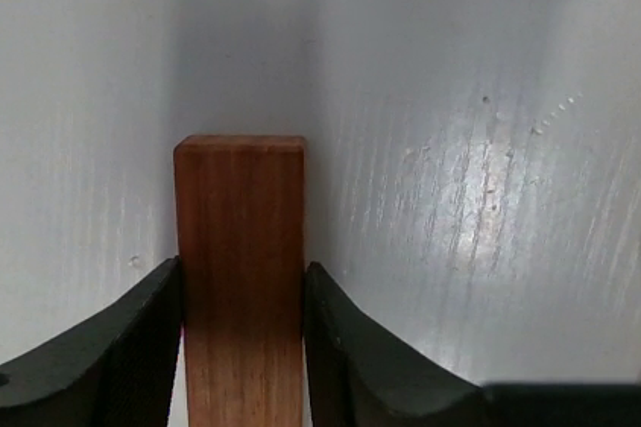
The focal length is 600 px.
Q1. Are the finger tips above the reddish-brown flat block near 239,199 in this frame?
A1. no

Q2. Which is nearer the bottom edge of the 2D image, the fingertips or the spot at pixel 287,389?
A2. the spot at pixel 287,389

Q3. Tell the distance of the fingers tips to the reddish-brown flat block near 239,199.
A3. 2.3 cm

